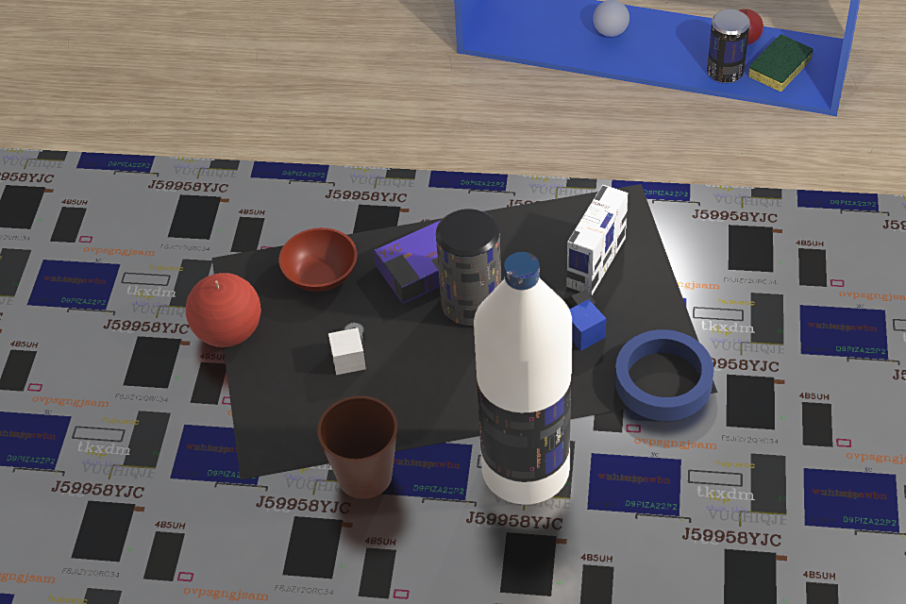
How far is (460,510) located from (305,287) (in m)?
0.319

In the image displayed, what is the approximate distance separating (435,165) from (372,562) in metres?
1.364

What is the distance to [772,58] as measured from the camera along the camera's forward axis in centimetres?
293.9

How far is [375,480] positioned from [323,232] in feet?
1.127

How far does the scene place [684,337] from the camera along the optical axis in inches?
67.59

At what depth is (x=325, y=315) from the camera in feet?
5.867

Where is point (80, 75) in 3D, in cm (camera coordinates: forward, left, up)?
(305.1, 69.0, 41.9)

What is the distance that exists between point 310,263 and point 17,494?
0.406 metres

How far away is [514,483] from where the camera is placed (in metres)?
1.598

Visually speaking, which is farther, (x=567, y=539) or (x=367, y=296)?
(x=367, y=296)

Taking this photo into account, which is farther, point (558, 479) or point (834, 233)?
point (834, 233)

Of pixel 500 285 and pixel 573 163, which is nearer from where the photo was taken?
pixel 500 285

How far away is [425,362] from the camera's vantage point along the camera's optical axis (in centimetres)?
174.1

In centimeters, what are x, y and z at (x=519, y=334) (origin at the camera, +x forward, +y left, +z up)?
(143.6, -5.8, -2.8)

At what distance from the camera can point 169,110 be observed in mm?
2980

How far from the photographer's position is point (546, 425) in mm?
1528

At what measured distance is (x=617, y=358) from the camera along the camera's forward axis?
1.703 m
